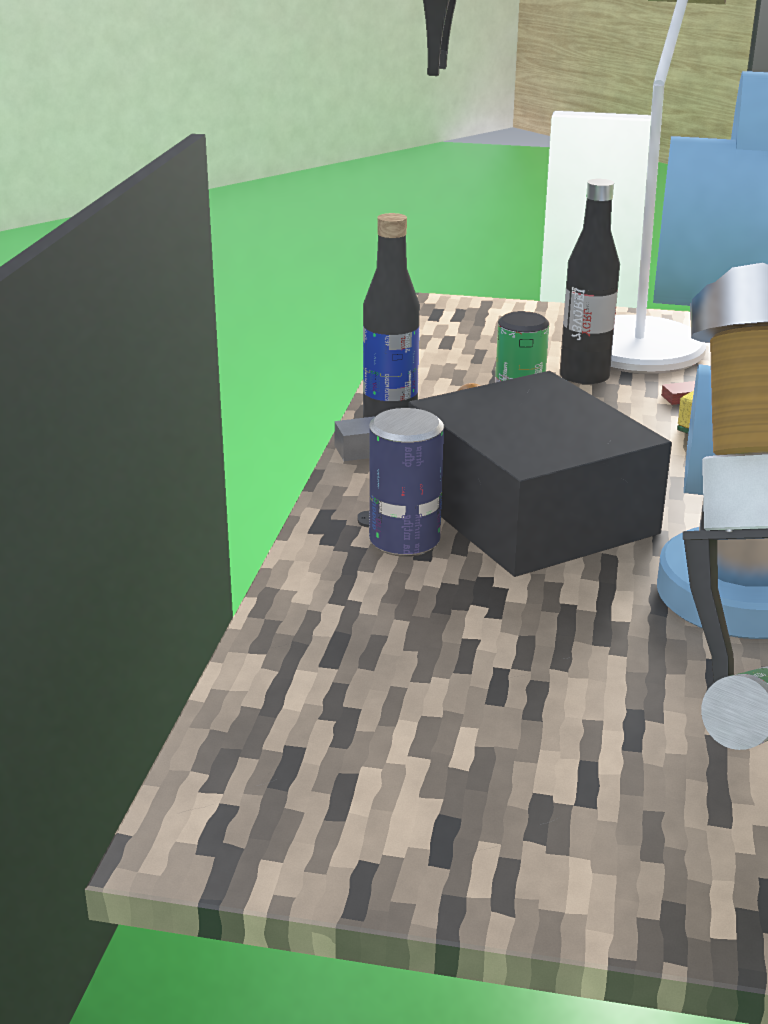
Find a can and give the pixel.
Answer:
[405,481]

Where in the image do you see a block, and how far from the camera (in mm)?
(352,438), 1371 mm

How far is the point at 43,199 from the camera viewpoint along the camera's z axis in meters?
4.62

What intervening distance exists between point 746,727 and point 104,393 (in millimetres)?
970

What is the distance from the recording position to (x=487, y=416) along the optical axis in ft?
4.10

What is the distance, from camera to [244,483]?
114.73 inches

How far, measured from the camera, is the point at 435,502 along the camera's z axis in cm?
119.4

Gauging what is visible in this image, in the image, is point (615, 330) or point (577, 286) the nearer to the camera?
point (577, 286)

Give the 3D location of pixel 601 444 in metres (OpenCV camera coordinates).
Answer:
(0.196, -0.061, 1.197)

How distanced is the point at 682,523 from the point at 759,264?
1.563ft

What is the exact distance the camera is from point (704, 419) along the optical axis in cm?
103.8

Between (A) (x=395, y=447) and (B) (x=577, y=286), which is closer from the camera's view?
(A) (x=395, y=447)

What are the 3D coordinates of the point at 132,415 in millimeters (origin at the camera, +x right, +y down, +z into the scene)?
(-312, -120, 1645)

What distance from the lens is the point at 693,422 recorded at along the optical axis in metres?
1.05

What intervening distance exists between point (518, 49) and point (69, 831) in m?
5.01

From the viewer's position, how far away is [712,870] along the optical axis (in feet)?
2.82

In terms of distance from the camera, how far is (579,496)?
3.855 ft

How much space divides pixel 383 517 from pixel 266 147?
13.930 ft

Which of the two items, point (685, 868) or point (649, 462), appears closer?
point (685, 868)
